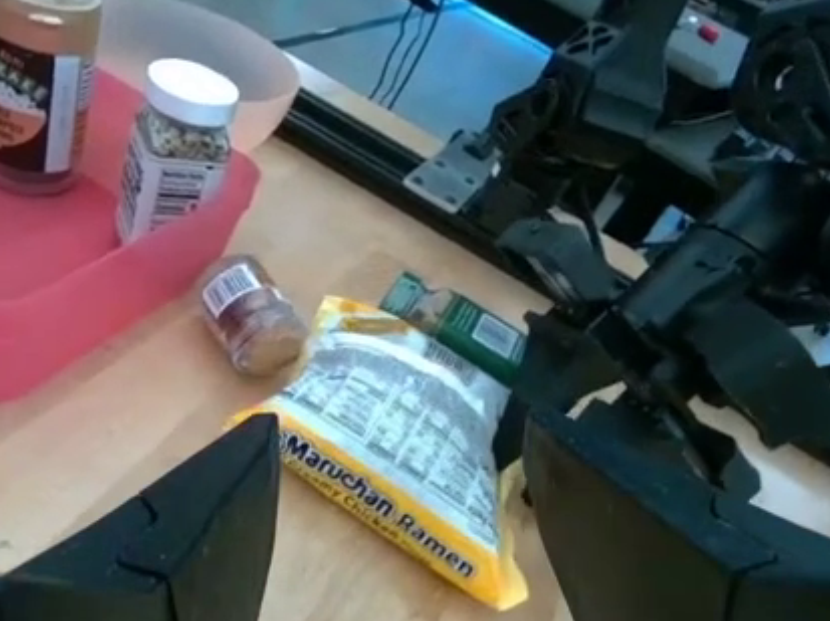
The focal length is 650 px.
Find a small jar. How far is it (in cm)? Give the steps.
Pixel: (177, 151)
Edge pixels: (128, 145), (226, 167)
Apparent span = √((226 − 128)² + (167 − 145)²) = 100 px
Actual span ≈ 5.0 cm
Distance = focal length × actual span / apparent span = 650 × 5.0 / 100 = 32.5 cm
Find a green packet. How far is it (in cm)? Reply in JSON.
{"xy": [437, 310], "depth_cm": 36.7}
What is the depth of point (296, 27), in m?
3.337
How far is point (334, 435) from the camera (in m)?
0.280
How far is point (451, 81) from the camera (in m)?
3.136
